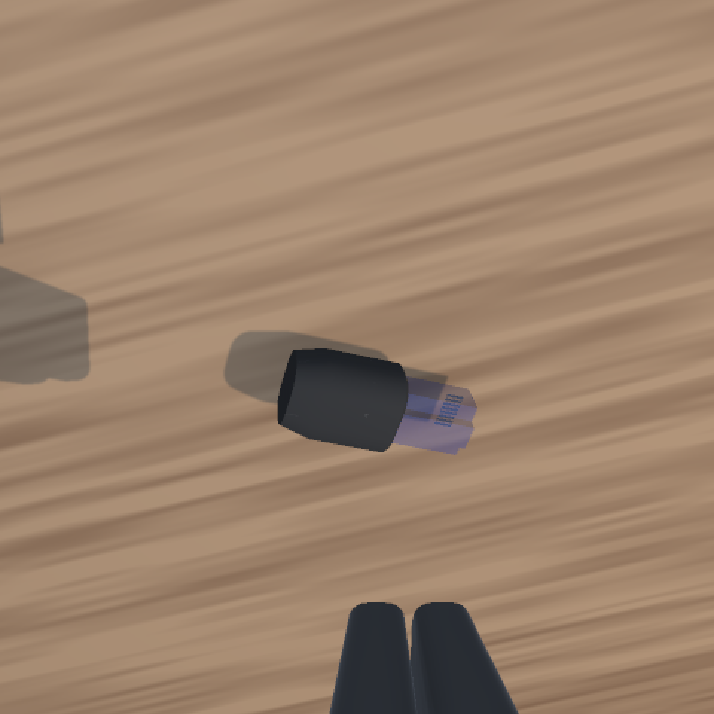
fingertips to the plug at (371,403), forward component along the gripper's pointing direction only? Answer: 4.8 cm.
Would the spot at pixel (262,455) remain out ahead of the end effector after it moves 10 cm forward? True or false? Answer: False.
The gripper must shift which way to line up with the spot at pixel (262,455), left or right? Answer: Left.
